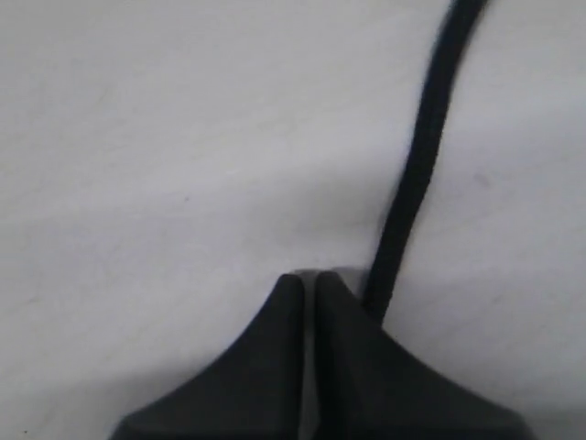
Operator: Camera-to-pixel [349, 367] range?
a. 72 mm b. 34 mm
Robot: a.
Operator: Based on this photo, what's the distance between pixel [453, 370] and pixel [32, 73]?
a. 153 mm b. 485 mm c. 864 mm d. 272 mm
Robot: a.
Operator: Ranking pixel [32, 73] and pixel [367, 365] by distance from the camera, which comes out farther?
a. pixel [32, 73] b. pixel [367, 365]
Robot: a.
